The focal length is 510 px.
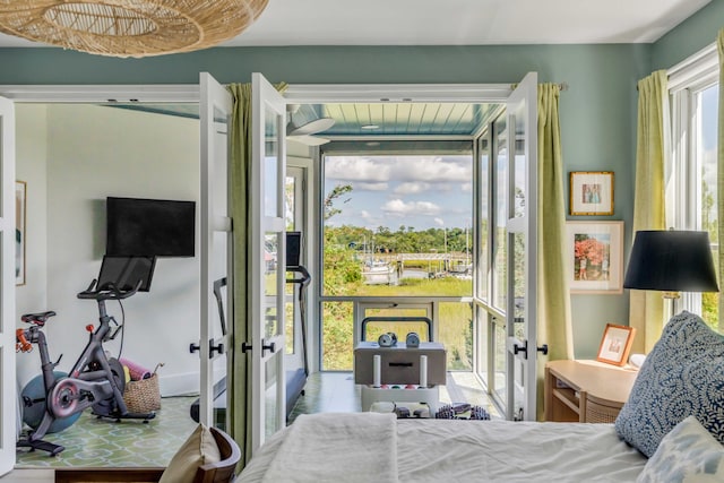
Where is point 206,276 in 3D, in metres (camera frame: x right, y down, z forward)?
(-0.75, 0.17, 2.44)

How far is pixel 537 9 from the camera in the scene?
2.62 m

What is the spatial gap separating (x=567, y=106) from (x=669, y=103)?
527 millimetres

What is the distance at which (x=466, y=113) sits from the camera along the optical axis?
4.52 metres

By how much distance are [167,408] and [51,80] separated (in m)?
2.78

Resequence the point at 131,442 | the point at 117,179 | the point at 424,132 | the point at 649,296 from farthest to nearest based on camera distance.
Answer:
1. the point at 424,132
2. the point at 117,179
3. the point at 131,442
4. the point at 649,296

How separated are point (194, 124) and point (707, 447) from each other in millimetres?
4687

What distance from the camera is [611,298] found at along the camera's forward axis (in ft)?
10.0

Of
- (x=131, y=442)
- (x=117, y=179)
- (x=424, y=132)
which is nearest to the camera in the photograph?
(x=131, y=442)

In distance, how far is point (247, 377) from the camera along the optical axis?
2.98m

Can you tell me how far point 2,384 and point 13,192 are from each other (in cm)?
116

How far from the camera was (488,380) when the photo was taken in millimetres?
4777

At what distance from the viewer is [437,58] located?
3.07m

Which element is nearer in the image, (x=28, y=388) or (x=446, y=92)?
(x=446, y=92)

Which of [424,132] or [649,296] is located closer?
[649,296]

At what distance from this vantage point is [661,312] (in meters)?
2.76

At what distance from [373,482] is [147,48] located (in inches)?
58.4

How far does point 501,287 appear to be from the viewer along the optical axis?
4289mm

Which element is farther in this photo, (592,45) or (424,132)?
(424,132)

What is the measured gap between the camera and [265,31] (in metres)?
2.87

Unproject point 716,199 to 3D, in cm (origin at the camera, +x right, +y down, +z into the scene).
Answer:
(174, -21, 250)

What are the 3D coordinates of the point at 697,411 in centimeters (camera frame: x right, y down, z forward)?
(93, 47, 141)

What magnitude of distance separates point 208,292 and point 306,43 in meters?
1.60
